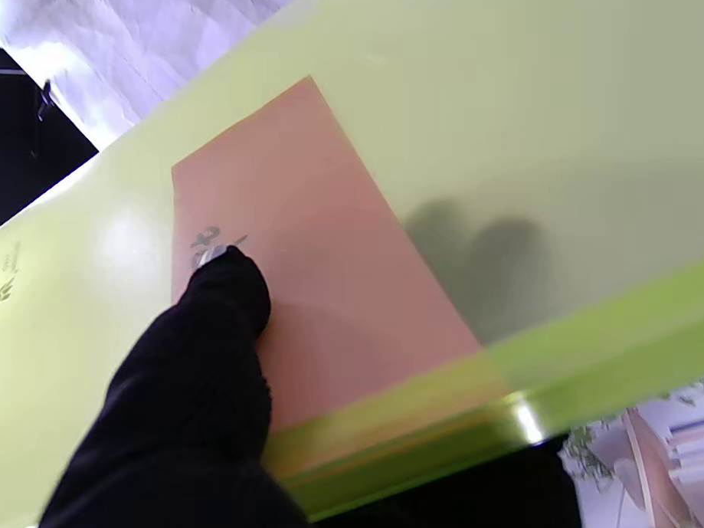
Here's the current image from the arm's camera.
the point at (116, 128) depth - 88.4 cm
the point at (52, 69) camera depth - 91.7 cm
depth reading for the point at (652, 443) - 65.1 cm
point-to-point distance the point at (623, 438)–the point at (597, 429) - 3.4 cm
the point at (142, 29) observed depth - 75.7 cm
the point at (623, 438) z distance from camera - 67.4 cm
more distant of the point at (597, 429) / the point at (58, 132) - the point at (58, 132)
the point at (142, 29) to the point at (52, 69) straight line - 35.3 cm
